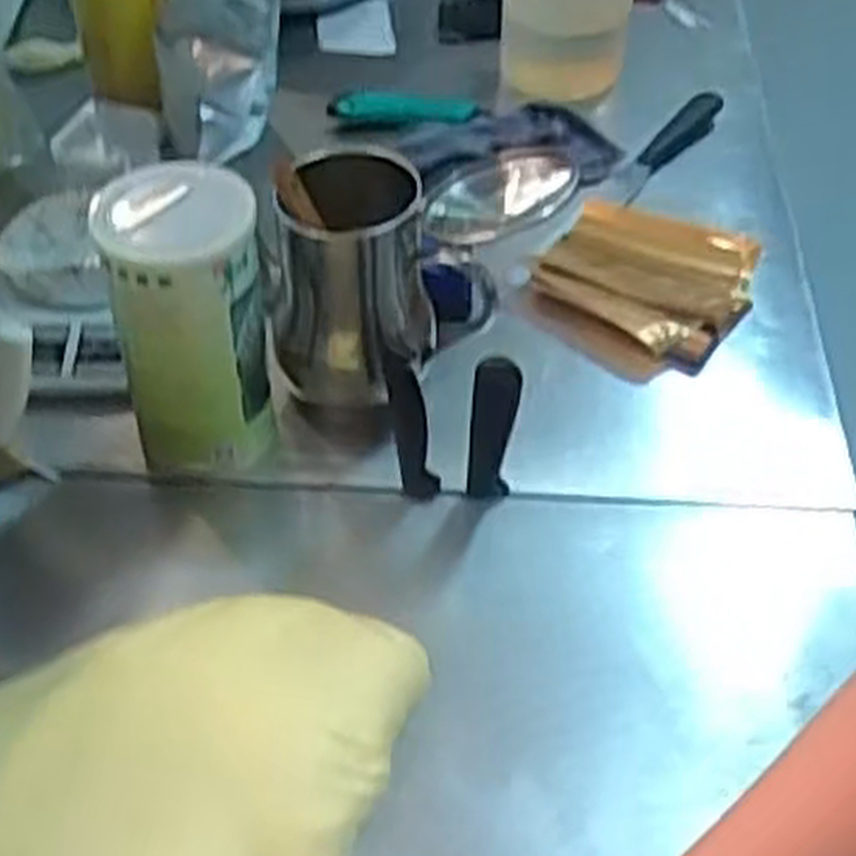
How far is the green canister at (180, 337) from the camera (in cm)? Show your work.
Endpoints: (168, 162), (196, 476)
Physical span ≈ 21.8 cm
Apparent span = √((196 - 168)² + (476 - 162)²) = 315 px
Focal length ≈ 1160 px
Distance = focal length × physical span / apparent span = 1160 × 21.8 / 315 = 80.3 cm
